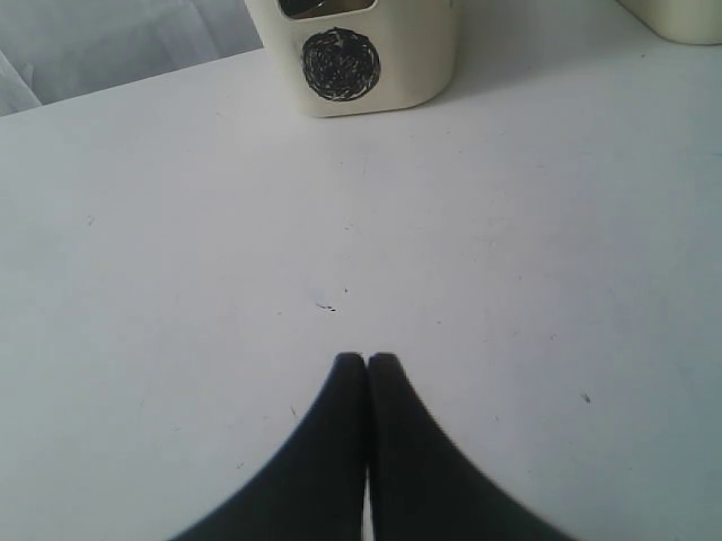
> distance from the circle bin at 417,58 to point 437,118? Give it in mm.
51 mm.
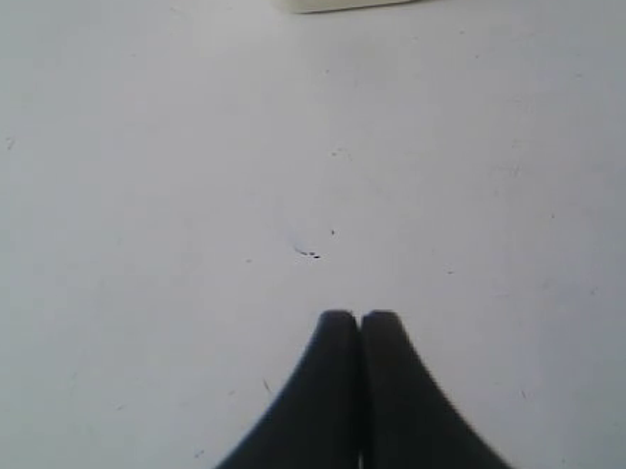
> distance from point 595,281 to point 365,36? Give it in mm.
248 mm.
